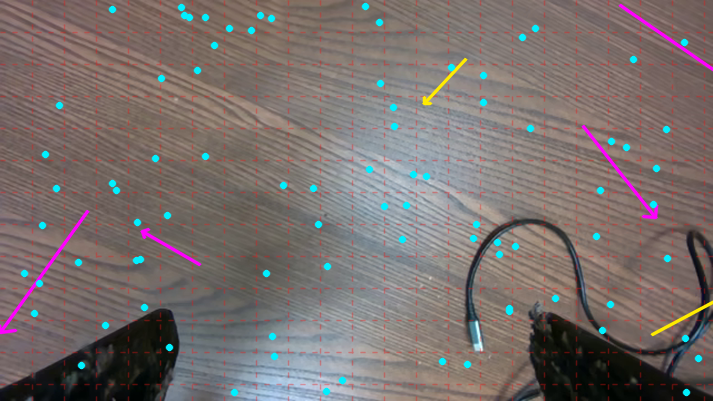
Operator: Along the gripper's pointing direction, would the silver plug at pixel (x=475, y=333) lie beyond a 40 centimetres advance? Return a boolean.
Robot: false
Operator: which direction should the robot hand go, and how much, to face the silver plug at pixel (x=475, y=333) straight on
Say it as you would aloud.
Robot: right: eleven centimetres / down: nineteen centimetres
